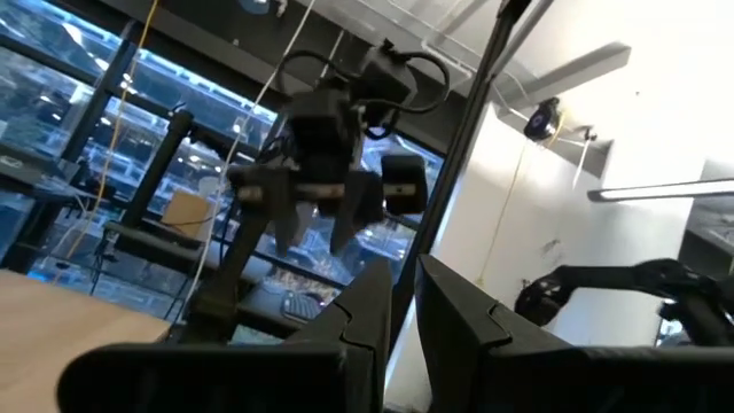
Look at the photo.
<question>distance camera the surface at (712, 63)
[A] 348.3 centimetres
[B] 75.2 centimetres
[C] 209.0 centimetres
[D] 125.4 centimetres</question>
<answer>C</answer>
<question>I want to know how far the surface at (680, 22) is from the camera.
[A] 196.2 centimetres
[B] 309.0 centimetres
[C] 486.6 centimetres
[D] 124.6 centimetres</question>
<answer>A</answer>
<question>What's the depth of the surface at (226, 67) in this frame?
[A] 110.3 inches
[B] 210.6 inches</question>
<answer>A</answer>
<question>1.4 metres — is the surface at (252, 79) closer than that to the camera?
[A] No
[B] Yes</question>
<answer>A</answer>
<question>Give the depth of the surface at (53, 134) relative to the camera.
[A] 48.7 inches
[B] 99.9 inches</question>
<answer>B</answer>
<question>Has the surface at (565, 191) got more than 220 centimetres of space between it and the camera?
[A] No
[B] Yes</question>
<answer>B</answer>
